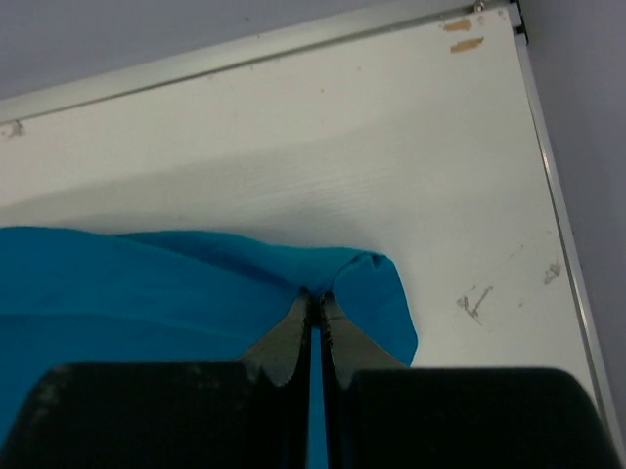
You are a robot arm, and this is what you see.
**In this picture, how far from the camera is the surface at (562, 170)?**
About 36.5 cm

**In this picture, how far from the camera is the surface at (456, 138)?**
About 34.6 cm

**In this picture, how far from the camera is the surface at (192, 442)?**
About 3.0 cm

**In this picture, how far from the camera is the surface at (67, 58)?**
About 30.4 cm

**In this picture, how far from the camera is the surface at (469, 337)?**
About 35.3 cm

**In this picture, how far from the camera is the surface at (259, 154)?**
About 33.7 cm

